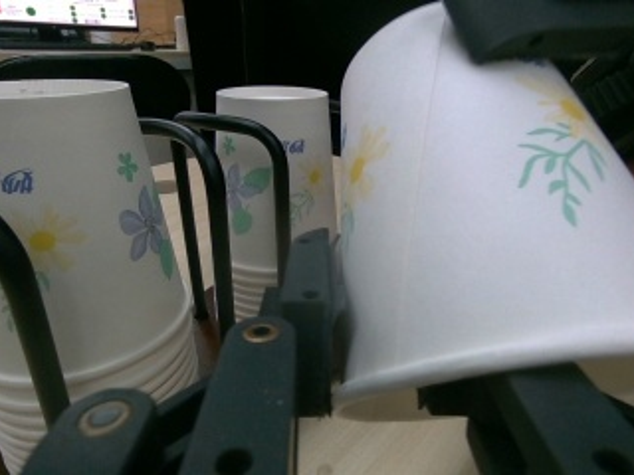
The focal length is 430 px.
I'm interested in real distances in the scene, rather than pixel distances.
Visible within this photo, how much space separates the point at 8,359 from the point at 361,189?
11.4cm

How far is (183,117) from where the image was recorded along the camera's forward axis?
185 millimetres

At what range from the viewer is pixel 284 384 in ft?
0.19

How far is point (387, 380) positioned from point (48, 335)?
0.08m

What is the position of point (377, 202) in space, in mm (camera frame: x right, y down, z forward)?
(13, -8, 95)

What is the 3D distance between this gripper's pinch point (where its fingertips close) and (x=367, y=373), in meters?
0.04

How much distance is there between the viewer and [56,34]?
5.002ft

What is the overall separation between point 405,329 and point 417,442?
5.72 inches

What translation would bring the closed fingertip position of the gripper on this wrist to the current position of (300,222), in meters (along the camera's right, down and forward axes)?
(-0.019, -0.015, 0.090)

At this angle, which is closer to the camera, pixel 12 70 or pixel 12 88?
pixel 12 88

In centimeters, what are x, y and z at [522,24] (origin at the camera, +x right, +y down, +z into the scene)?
(3.4, -3.5, 7.0)

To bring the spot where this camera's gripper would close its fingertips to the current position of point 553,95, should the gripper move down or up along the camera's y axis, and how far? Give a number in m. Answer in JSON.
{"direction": "up", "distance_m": 0.033}

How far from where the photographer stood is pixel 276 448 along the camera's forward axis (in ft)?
0.16

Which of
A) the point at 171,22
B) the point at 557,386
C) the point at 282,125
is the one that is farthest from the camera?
the point at 171,22

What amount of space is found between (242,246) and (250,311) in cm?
3.6

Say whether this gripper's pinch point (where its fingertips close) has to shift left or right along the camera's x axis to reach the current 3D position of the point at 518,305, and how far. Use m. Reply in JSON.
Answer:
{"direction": "right", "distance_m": 0.017}

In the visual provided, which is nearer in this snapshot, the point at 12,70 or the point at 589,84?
the point at 589,84

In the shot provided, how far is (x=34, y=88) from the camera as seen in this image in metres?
0.14

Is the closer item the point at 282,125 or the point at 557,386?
the point at 557,386

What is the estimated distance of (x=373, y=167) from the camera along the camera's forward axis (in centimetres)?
9.9

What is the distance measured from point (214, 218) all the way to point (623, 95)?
14.2 centimetres

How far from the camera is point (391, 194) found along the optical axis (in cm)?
9.2

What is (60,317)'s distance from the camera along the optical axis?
12.4 cm

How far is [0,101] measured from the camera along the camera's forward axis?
0.340 ft

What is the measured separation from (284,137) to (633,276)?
0.492 feet

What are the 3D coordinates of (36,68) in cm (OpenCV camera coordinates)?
(-51.7, -31.3, 79.6)

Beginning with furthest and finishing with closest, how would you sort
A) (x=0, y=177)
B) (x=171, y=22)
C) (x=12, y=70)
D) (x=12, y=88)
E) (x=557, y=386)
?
(x=171, y=22)
(x=12, y=70)
(x=12, y=88)
(x=0, y=177)
(x=557, y=386)
